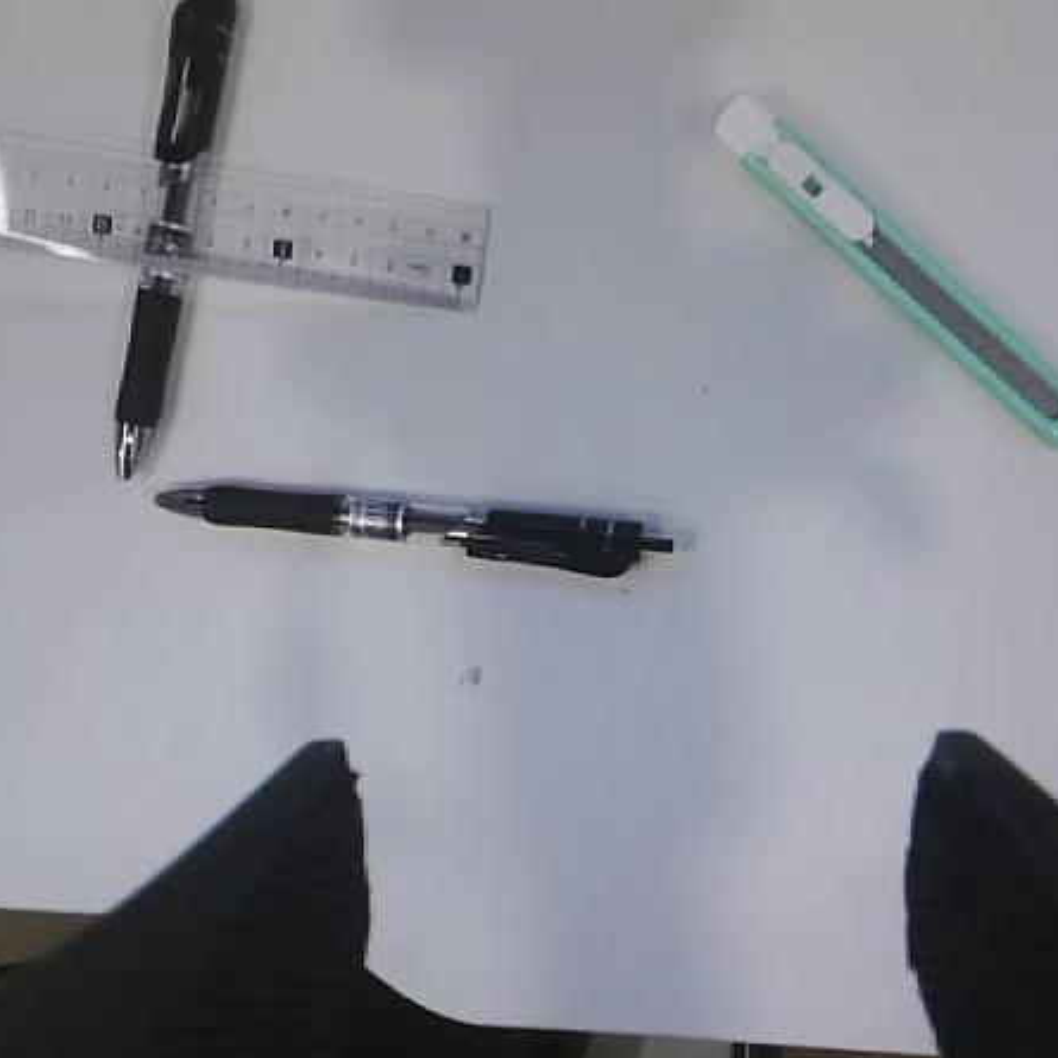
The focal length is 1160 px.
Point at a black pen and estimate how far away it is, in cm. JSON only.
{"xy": [564, 540], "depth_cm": 31.4}
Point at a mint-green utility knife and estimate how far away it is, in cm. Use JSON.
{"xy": [769, 148], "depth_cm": 30.5}
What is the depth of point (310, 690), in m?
0.333
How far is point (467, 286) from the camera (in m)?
0.327
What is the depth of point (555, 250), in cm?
32.4
